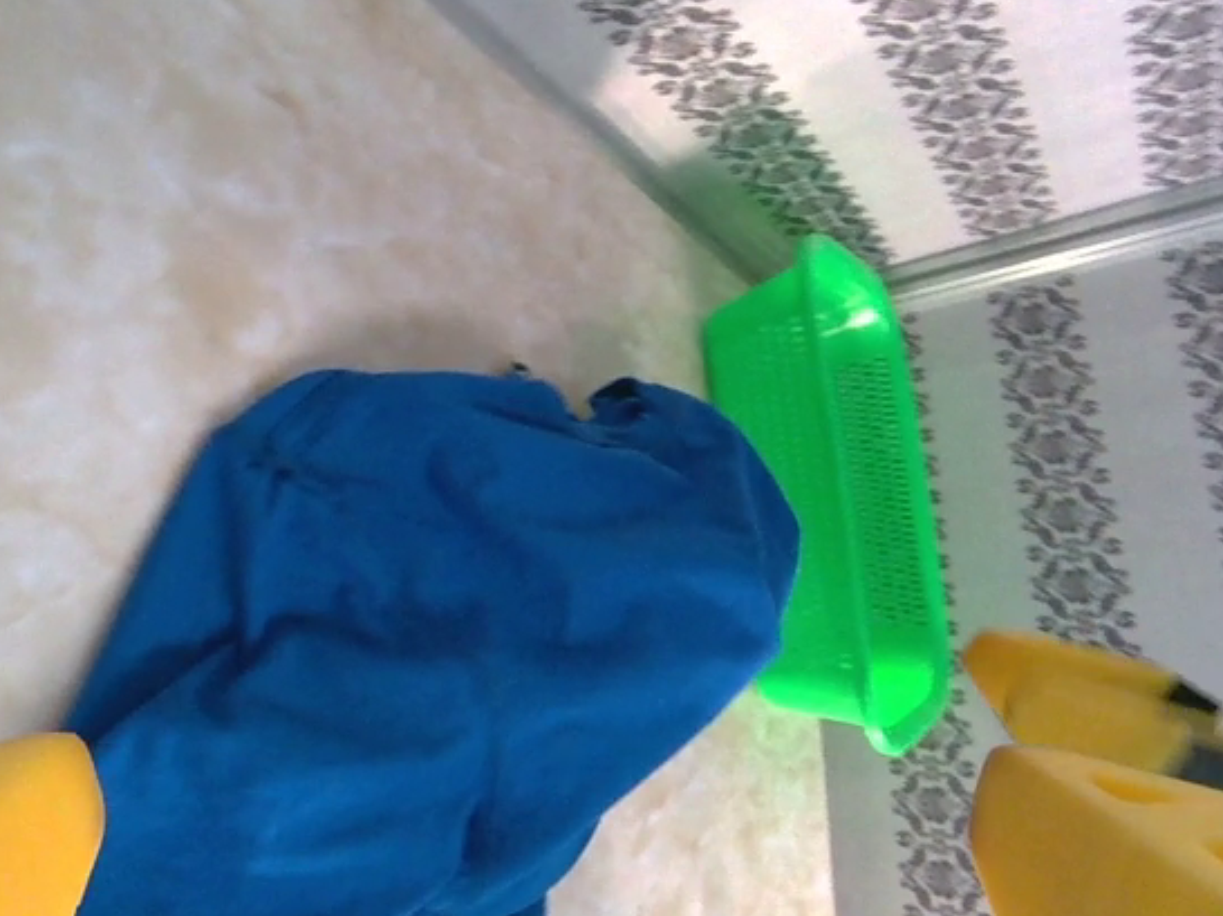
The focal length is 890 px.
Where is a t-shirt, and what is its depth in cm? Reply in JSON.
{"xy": [431, 657], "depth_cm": 31.9}
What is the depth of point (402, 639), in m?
0.321
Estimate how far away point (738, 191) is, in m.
0.723
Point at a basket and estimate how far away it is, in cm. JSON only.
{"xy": [845, 500], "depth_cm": 58.2}
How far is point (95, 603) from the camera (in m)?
0.273
